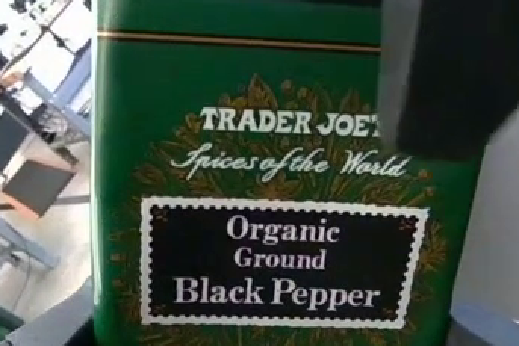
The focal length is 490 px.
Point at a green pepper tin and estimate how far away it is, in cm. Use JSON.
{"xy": [265, 212], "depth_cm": 7.0}
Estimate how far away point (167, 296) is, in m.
0.073
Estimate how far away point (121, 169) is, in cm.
6.8
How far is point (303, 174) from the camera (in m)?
0.069
